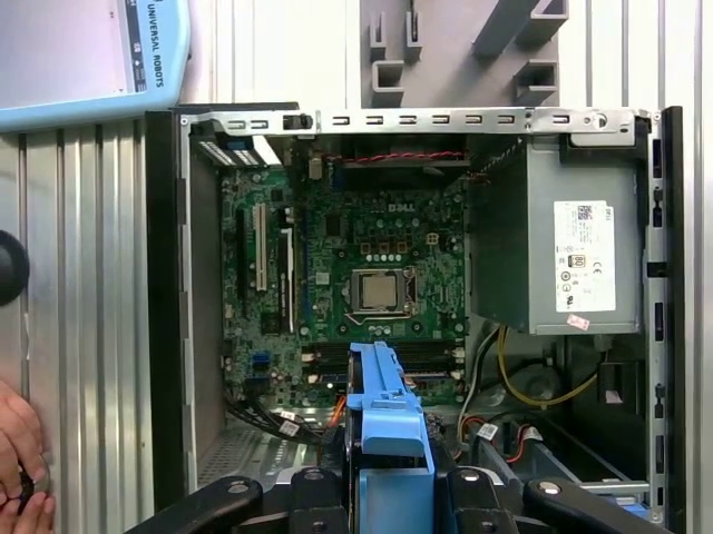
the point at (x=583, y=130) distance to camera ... 0.294m
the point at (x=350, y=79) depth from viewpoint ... 0.457m
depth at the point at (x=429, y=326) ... 0.448m
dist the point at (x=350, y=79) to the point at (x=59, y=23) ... 0.290m
